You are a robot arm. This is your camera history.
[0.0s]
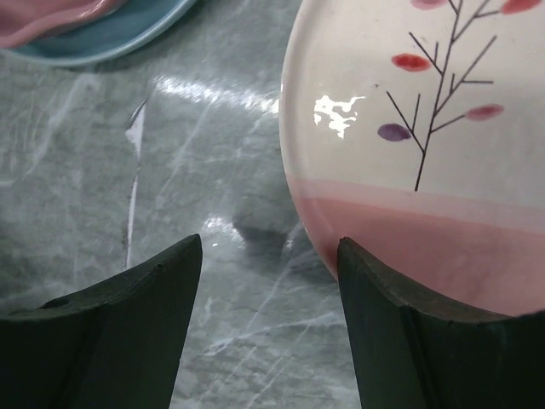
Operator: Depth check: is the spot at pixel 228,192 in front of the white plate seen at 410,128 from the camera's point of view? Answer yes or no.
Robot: no
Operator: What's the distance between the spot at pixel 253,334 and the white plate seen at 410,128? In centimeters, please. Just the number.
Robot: 13.1
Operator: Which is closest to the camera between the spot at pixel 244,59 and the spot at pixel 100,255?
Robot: spot at pixel 244,59
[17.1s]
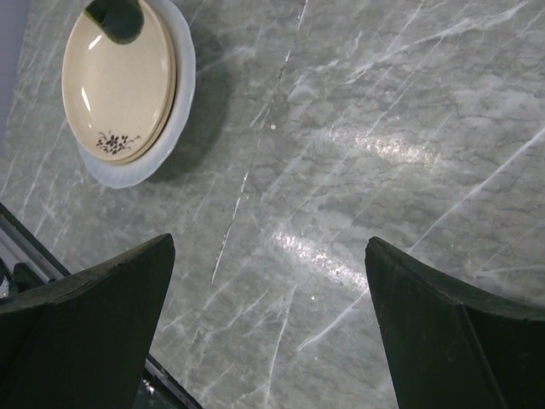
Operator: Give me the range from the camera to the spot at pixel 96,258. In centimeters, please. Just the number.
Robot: 39.7
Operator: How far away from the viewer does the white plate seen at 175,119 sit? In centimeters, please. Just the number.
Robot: 28.1
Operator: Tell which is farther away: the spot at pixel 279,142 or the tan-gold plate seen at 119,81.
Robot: tan-gold plate seen at 119,81
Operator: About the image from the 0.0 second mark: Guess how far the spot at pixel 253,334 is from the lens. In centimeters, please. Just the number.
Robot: 18.2
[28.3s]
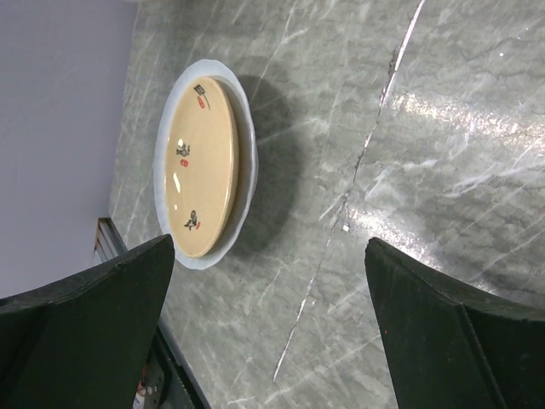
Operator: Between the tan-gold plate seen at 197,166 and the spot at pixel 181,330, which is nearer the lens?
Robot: tan-gold plate seen at 197,166
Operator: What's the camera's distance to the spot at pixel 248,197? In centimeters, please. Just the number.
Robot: 23.4
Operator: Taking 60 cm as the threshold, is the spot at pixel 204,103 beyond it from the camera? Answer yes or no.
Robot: no
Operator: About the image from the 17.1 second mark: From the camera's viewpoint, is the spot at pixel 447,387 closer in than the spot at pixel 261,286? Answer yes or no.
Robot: yes
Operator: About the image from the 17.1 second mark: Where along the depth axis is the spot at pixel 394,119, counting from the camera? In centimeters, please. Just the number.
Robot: 22.1
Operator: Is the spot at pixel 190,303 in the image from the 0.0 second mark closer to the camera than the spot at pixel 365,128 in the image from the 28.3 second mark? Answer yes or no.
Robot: yes
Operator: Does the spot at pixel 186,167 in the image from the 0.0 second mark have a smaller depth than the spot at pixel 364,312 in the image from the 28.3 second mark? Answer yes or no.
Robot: yes
